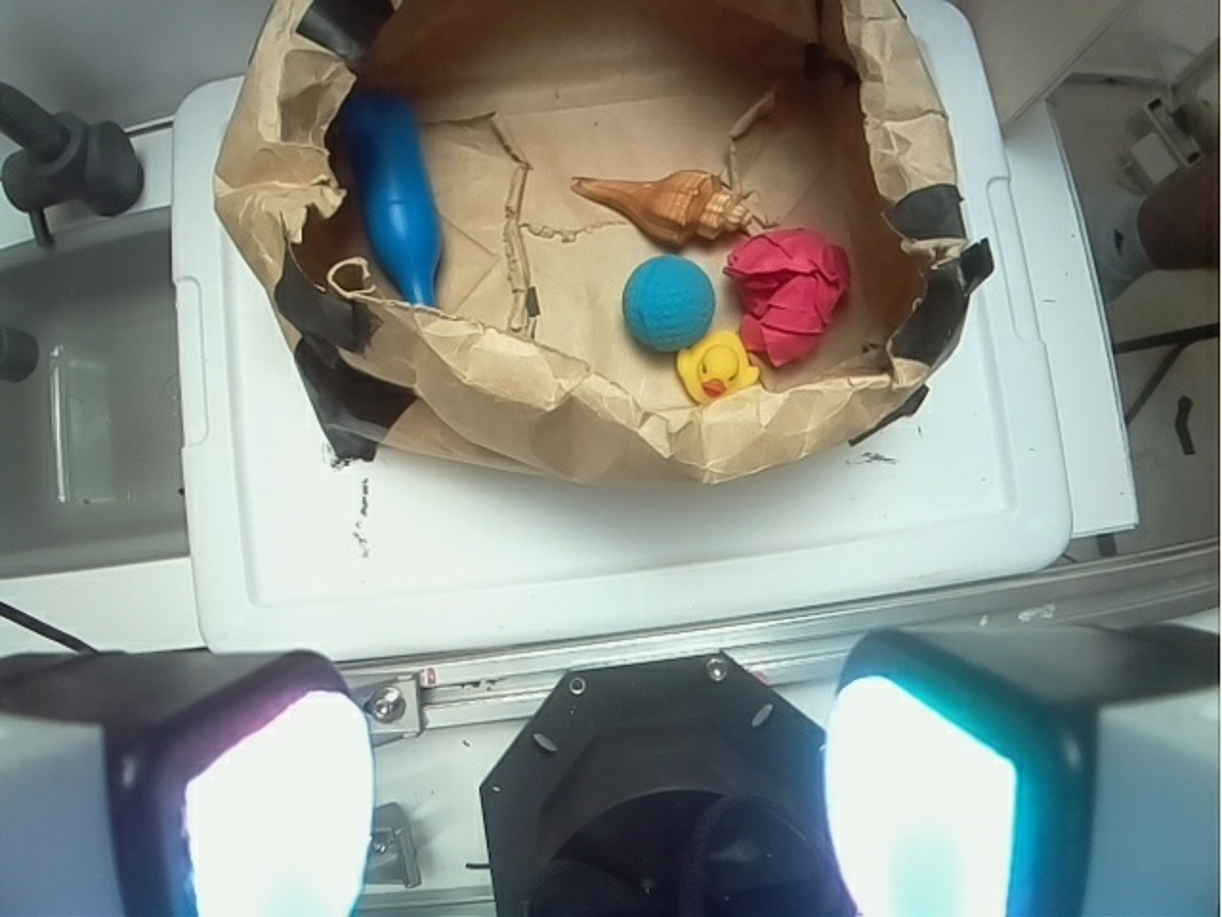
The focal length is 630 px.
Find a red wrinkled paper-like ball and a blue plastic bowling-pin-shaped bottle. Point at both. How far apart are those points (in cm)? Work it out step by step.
Red wrinkled paper-like ball: at (787, 287), depth ≈ 26.4 cm
Blue plastic bowling-pin-shaped bottle: at (396, 191), depth ≈ 28.3 cm
Gap in the image plane ≈ 17.9 cm
Depth gap = 28.3 - 26.4 = 1.9 cm
Distance = √(gap in the image plane² + depth gap²) = √(17.9² + 1.9²) = 18.0 cm
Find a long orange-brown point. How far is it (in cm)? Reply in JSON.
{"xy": [674, 203], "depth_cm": 28.3}
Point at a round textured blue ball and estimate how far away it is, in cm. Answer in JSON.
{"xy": [671, 302], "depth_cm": 27.1}
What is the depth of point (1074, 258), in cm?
31.5
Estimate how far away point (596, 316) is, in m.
0.298
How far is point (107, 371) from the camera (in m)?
0.356
